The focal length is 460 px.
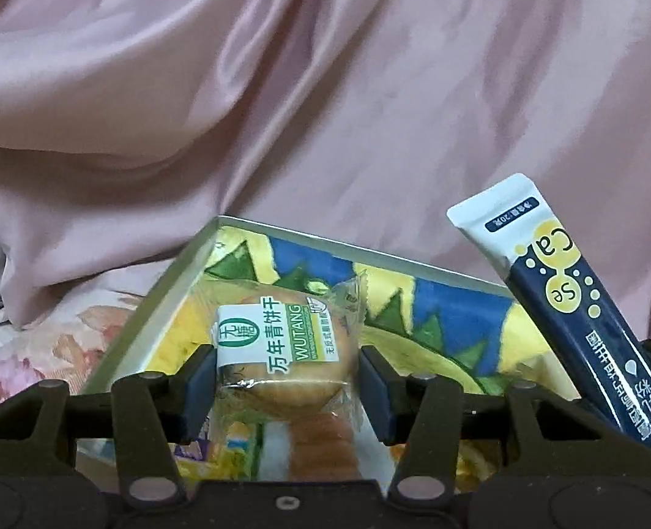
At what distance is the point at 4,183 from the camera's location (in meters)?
0.247

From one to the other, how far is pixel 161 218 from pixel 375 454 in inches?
10.03

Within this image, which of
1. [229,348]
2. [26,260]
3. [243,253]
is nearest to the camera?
[229,348]

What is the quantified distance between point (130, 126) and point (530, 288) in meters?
0.243

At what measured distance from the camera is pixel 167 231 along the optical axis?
358 millimetres

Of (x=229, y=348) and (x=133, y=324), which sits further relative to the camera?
(x=133, y=324)

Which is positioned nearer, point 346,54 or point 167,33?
point 167,33

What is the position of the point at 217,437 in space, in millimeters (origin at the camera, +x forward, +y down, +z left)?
(204, 83, 51)

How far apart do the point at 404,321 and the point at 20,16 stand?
41.3 cm

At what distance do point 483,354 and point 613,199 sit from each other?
28.0cm

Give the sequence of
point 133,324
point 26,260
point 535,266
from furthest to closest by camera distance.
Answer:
point 26,260 → point 133,324 → point 535,266

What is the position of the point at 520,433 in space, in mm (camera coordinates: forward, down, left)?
(74, 31, -36)

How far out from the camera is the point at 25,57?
0.191 meters

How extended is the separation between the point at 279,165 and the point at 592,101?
1.080 ft

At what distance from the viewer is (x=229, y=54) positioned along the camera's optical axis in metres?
0.294

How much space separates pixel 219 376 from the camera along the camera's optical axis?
0.139m

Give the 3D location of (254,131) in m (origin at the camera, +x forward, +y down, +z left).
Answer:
(0.352, -0.106, 0.056)

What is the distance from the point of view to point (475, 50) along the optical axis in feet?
1.346

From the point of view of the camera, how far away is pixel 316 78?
0.328 m

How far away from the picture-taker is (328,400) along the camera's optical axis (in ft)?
0.469

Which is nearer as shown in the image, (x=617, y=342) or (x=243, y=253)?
(x=617, y=342)

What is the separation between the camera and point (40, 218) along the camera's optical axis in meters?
0.275

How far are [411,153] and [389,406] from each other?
0.379 m
